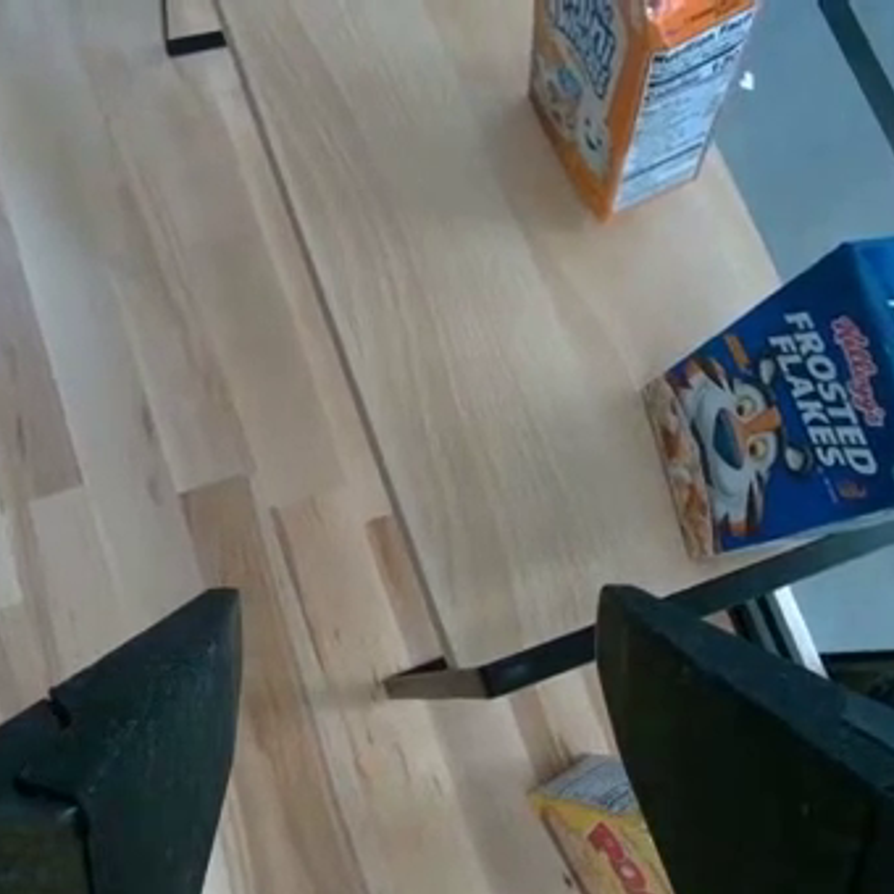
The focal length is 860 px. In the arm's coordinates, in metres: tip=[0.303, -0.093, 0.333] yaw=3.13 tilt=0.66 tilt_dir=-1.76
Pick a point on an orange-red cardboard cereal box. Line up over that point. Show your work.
Orange-red cardboard cereal box: at (635, 56)
Where the gripper would land: (278, 699)
Gap right in the image: about 0.096 m
Gap up in the image: about 0.196 m
Image right, in the arm's axes = (cos(yaw), sin(yaw)) = (cos(3.13), sin(3.13)) = (-1.000, 0.012)
Image up, in the arm's axes = (-sin(yaw), cos(yaw)) = (-0.012, -1.000)
Move = gap right * image right + gap up * image up = 0.096 * (-1.000, 0.012) + 0.196 * (-0.012, -1.000) = (-0.098, -0.195) m
Target = tip + move = (0.303, -0.093) + (-0.098, -0.195) = (0.205, -0.288) m
Distance to move = sqrt((-0.098)^2 + (-0.195)^2) = 0.218 m
Lined up already (within 0.02 m)? 0.218 >= 0.02, so no
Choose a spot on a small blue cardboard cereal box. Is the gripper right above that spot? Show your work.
Small blue cardboard cereal box: at (855, 408)
Where the gripper would land: (278, 699)
Gap right in the image: about 0.145 m
Gap up in the image: about 0.073 m
Image right, in the arm's axes = (cos(yaw), sin(yaw)) = (cos(3.13), sin(3.13)) = (-1.000, 0.012)
Image up, in the arm's axes = (-sin(yaw), cos(yaw)) = (-0.012, -1.000)
Move = gap right * image right + gap up * image up = 0.145 * (-1.000, 0.012) + 0.073 * (-0.012, -1.000) = (-0.146, -0.071) m
Target = tip + move = (0.303, -0.093) + (-0.146, -0.071) = (0.157, -0.164) m
Distance to move = sqrt((-0.146)^2 + (-0.071)^2) = 0.162 m
Lined up (within 0.02 m)? 0.162 >= 0.02, so no
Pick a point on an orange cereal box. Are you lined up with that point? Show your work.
Orange cereal box: at (587, 803)
Where the gripper would land: (278, 699)
Gap right in the image: about 0.136 m
Gap up in the image: about -0.046 m
Image right, in the arm's axes = (cos(yaw), sin(yaw)) = (cos(3.13), sin(3.13)) = (-1.000, 0.012)
Image up, in the arm's axes = (-sin(yaw), cos(yaw)) = (-0.012, -1.000)
Move = gap right * image right + gap up * image up = 0.136 * (-1.000, 0.012) + (-0.046) * (-0.012, -1.000) = (-0.135, 0.048) m
Target = tip + move = (0.303, -0.093) + (-0.135, 0.048) = (0.168, -0.045) m
Distance to move = sqrt((-0.135)^2 + 0.048^2) = 0.143 m
Lined up (within 0.02 m)? 0.143 >= 0.02, so no
